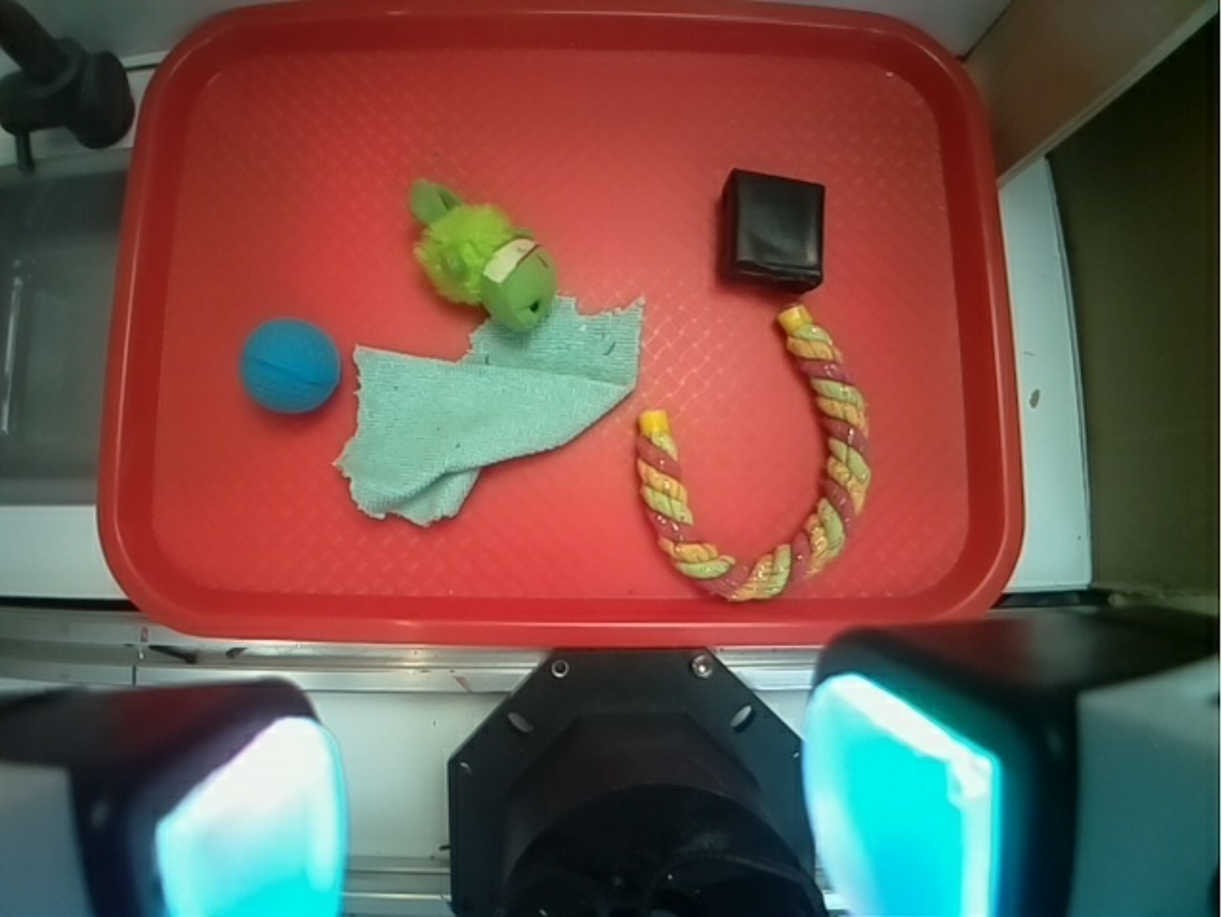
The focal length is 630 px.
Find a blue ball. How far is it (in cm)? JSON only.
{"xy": [293, 365], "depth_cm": 25.0}
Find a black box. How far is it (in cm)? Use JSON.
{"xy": [774, 228], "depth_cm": 26.3}
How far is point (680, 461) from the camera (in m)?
0.272
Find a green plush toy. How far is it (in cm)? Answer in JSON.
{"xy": [482, 258], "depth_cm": 24.8}
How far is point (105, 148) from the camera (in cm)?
29.4
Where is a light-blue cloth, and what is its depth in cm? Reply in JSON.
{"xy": [493, 405], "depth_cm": 26.4}
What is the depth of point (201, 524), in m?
0.271
